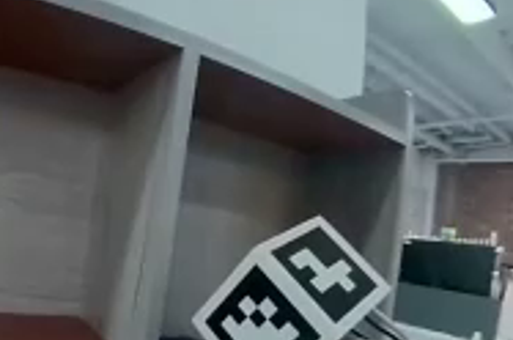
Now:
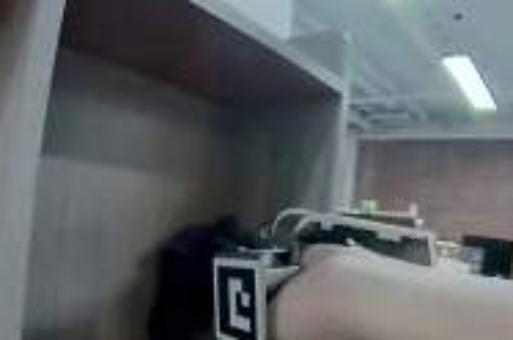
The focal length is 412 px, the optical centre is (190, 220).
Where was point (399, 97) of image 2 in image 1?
[479, 119]
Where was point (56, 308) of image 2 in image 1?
[163, 323]
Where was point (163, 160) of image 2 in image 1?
[253, 201]
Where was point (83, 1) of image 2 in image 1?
[201, 92]
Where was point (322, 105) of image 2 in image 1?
[387, 155]
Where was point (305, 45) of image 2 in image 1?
[370, 104]
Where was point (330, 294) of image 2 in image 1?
moved
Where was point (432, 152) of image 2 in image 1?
out of view
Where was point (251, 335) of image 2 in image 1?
moved
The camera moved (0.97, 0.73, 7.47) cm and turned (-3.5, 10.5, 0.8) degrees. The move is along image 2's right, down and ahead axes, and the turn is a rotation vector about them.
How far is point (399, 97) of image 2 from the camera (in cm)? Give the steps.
Match in image 1: (479, 119)
Lens distortion: too large to triangulate
Estimated depth ≈ 434.4 cm
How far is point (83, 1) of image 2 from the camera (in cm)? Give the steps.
Match in image 1: (201, 92)
Lens distortion: too large to triangulate
Estimated depth ≈ 22.4 cm
